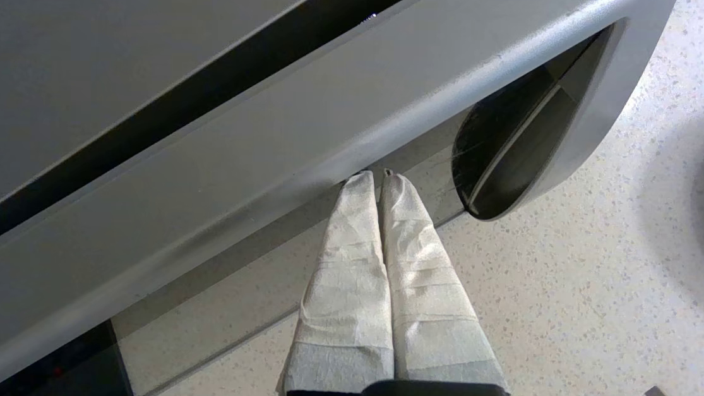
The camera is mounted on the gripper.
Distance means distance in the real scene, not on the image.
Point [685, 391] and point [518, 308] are 13.5 cm apart.
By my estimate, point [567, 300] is 34.9 cm from the camera.
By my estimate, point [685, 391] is 32.3 cm from the camera.
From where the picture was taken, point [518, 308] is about 35.1 cm away.
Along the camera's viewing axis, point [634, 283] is 34.7 cm out.
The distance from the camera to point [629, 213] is 36.2 cm.
